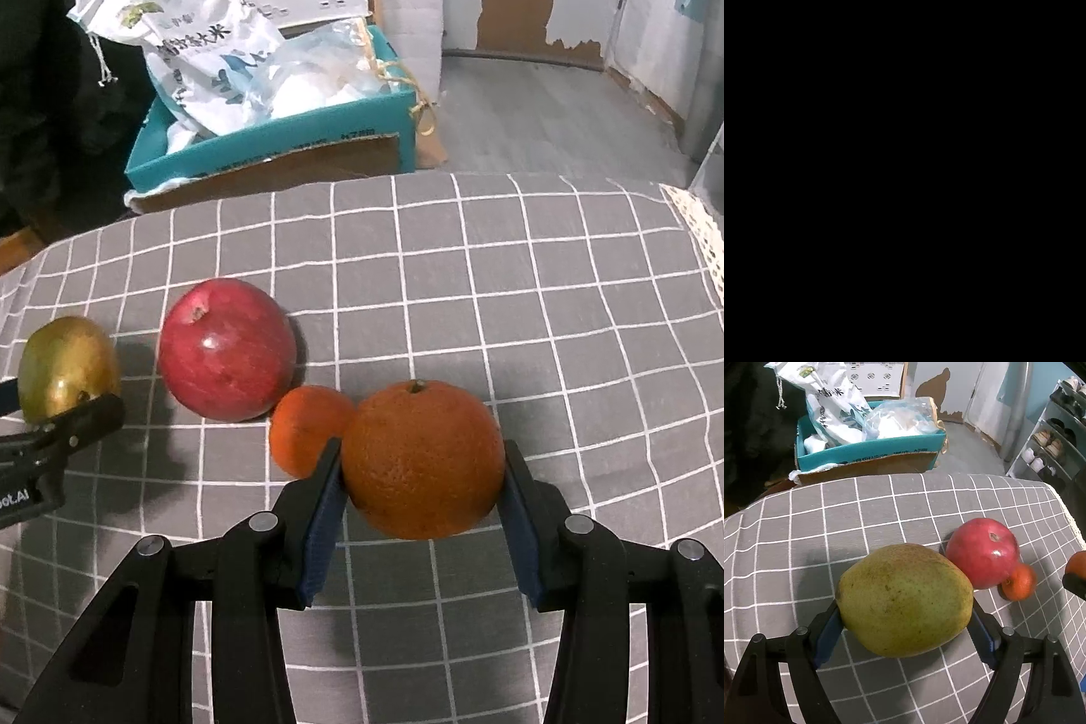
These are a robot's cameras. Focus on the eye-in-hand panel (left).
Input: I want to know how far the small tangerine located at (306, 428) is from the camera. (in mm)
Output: Approximately 155 millimeters.
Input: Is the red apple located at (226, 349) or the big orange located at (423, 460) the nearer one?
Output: The big orange.
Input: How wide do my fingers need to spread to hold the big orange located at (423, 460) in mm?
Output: Approximately 42 millimeters.
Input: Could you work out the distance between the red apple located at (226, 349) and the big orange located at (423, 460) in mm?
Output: Approximately 107 millimeters.
